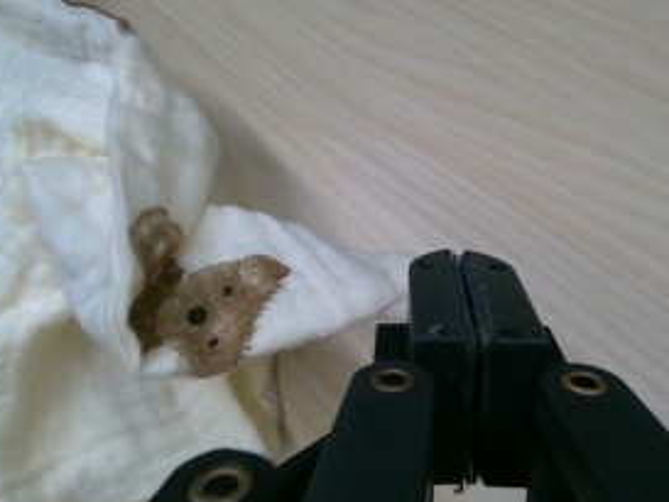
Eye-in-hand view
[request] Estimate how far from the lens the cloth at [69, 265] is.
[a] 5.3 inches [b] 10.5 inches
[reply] a
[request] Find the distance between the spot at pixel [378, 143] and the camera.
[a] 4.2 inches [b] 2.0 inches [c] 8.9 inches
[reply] c
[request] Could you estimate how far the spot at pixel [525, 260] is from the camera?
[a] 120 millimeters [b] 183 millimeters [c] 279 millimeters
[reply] b
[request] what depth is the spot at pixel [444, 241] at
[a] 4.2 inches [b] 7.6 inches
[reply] b
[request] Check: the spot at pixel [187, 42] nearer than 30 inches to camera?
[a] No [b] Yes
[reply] b
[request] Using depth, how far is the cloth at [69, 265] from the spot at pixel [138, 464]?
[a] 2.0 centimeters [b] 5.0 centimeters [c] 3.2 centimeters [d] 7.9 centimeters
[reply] b
